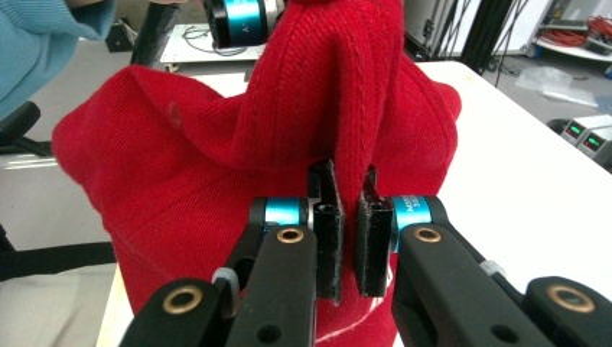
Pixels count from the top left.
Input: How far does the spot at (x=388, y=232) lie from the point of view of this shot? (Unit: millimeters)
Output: 83 mm.
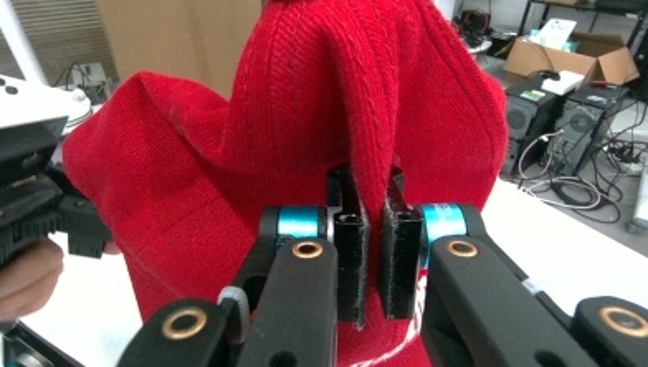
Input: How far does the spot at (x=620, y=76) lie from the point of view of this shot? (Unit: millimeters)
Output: 2032 mm.
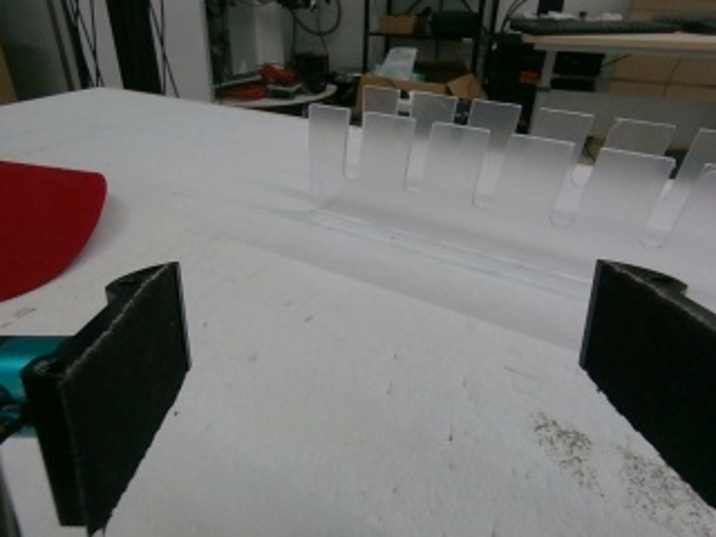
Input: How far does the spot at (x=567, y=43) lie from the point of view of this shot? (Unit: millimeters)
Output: 1270 mm.
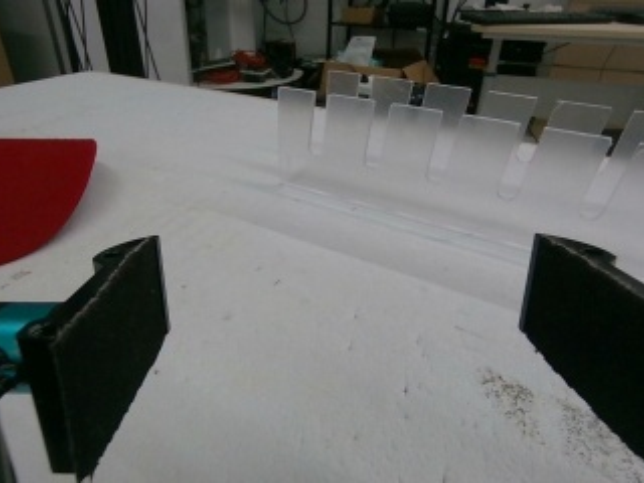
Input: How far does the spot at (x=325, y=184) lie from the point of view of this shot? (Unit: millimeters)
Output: 294 mm.
